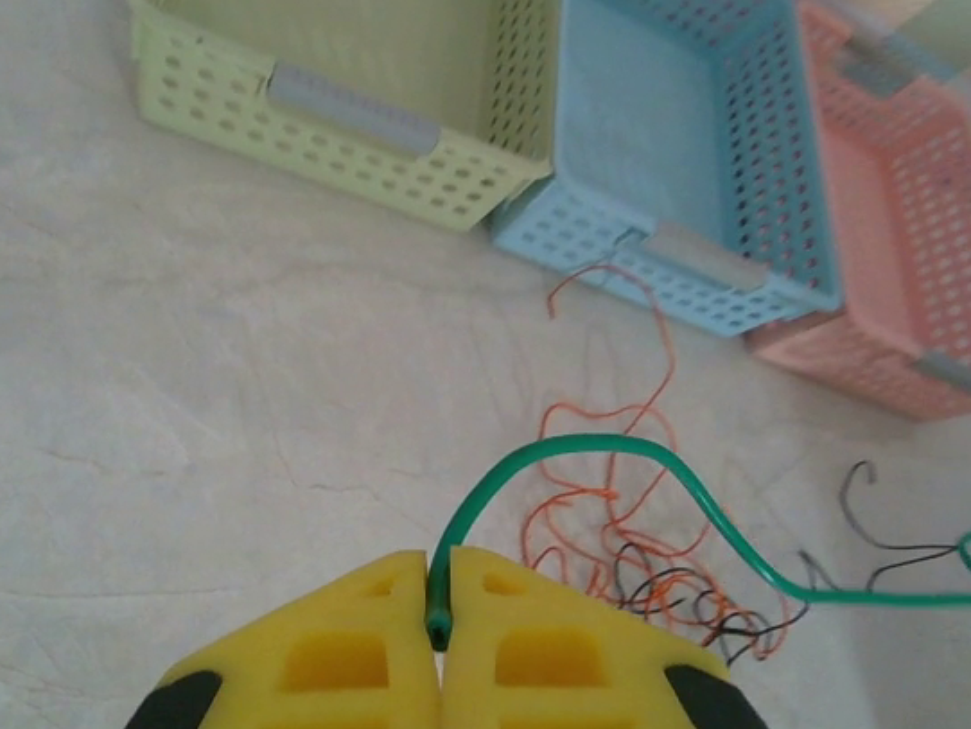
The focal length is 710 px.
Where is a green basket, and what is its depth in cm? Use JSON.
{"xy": [358, 40], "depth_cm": 43.7}
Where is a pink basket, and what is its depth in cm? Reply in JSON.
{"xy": [955, 252], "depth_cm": 57.3}
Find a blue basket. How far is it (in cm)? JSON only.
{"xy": [684, 184], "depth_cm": 52.3}
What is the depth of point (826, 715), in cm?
40.2
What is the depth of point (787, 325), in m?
0.46
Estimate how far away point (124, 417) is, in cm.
30.2
